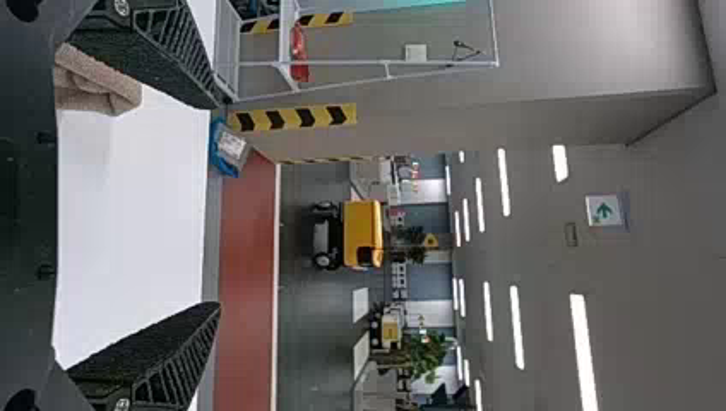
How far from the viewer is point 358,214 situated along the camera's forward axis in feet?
13.863

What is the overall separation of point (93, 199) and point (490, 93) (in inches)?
81.35

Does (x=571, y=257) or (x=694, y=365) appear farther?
(x=571, y=257)

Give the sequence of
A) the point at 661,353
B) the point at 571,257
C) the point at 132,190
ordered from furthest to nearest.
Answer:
1. the point at 571,257
2. the point at 661,353
3. the point at 132,190

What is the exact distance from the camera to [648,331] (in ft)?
8.590

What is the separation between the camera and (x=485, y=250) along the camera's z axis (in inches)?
334.38

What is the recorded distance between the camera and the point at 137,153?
1.398 ft

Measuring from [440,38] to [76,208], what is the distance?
2220 mm

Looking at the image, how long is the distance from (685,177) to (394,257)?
13070 millimetres

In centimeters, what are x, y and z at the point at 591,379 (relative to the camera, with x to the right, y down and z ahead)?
(209.3, 164.8, 345.7)

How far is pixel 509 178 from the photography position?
20.467 ft

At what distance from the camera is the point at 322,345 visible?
14.884 ft

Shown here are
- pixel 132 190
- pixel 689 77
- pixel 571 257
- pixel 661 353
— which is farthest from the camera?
pixel 571 257

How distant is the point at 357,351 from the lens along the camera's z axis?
23.281ft

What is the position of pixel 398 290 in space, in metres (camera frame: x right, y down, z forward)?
(1.212, 3.554, 15.307)

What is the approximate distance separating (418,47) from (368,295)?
764.2 cm

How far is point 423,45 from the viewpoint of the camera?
2.200 metres

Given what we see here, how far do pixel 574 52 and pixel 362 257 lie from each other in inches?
108.86

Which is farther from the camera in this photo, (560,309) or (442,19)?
(560,309)

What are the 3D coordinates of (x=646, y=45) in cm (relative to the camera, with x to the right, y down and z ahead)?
(152.3, -87.0, 201.9)

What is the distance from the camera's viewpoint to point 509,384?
6764 millimetres

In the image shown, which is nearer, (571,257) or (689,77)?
(689,77)

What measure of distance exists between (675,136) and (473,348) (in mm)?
9492
